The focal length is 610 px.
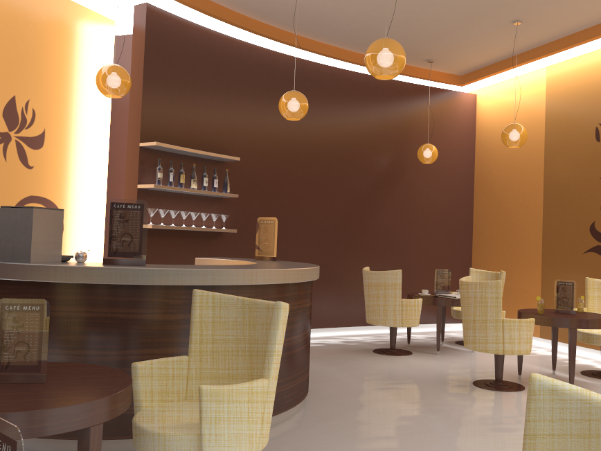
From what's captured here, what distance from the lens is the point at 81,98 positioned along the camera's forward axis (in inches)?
270

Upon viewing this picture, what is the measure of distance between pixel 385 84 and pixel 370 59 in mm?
4970

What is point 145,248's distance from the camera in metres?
3.90

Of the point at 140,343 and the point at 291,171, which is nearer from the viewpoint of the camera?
the point at 140,343

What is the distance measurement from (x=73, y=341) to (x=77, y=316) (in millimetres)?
150

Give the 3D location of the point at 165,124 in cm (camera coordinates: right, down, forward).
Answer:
(-150, -113, 689)

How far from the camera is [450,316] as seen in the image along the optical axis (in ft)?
31.6

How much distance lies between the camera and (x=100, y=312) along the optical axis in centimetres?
365

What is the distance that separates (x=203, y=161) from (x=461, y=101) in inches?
182

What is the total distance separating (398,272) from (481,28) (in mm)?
3187

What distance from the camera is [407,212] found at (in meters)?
9.32

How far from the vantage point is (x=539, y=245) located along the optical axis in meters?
8.45

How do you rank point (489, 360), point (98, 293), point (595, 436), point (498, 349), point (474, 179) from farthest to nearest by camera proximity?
1. point (474, 179)
2. point (489, 360)
3. point (498, 349)
4. point (98, 293)
5. point (595, 436)

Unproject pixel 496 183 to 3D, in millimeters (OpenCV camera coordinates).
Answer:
(3009, -639, 9343)

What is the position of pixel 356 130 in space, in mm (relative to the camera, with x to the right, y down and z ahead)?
(812, -1380, 8896)

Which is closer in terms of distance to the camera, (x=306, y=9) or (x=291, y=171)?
(x=306, y=9)

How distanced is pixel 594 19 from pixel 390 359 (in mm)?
4581

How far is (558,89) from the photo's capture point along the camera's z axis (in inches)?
325

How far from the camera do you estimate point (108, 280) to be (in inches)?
142

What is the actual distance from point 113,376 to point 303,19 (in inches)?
228

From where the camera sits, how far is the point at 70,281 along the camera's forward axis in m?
3.60

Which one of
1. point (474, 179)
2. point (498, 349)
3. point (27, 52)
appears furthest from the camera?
point (474, 179)

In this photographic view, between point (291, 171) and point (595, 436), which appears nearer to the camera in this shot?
point (595, 436)
